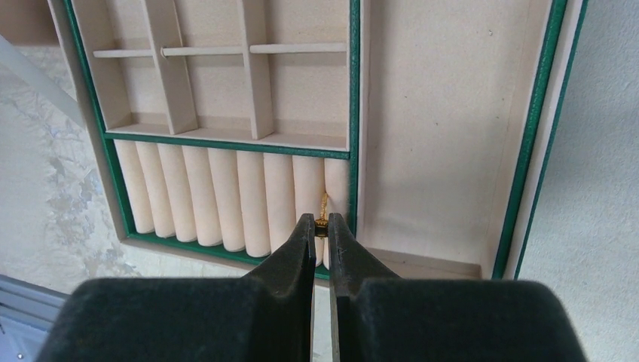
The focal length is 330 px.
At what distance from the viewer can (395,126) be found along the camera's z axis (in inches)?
5.64

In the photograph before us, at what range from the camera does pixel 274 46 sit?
0.453ft

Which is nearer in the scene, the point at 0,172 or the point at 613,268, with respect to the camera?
the point at 613,268

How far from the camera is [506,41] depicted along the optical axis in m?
0.120

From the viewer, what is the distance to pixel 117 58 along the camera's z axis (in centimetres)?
17.8

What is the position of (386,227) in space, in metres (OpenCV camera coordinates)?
(0.030, 0.020, 0.163)

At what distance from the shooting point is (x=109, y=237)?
31.4cm

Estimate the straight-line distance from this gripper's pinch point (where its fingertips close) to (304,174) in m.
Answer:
0.023

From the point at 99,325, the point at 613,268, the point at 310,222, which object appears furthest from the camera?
the point at 613,268

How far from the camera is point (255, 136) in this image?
156mm

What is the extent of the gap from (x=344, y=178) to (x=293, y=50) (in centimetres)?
5.8

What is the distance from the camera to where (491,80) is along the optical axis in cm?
12.6

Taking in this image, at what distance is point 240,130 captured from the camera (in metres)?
0.169

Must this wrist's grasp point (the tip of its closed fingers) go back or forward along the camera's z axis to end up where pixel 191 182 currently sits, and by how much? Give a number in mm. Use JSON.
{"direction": "forward", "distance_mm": 30}

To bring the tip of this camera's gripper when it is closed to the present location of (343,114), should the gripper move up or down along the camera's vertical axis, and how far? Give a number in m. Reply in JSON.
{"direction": "up", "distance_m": 0.047}

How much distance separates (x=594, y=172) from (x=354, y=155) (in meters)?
0.125

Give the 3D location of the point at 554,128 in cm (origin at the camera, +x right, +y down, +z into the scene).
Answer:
(7.9, -2.0, 11.2)

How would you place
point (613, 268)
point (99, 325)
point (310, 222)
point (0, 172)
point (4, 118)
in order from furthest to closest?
1. point (0, 172)
2. point (4, 118)
3. point (613, 268)
4. point (310, 222)
5. point (99, 325)

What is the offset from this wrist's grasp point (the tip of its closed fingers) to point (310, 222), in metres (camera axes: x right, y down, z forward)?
(-0.004, -0.001, -0.021)

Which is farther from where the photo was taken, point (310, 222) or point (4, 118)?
point (4, 118)

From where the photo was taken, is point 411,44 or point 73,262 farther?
point 73,262

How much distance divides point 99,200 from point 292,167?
240 millimetres

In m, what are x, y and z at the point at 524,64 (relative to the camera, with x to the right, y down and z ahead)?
(0.072, -0.044, 0.117)

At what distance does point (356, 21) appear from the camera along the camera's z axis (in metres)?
0.120

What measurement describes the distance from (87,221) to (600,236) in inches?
16.00

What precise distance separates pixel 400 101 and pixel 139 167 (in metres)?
0.151

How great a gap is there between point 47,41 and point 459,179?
22.7 cm
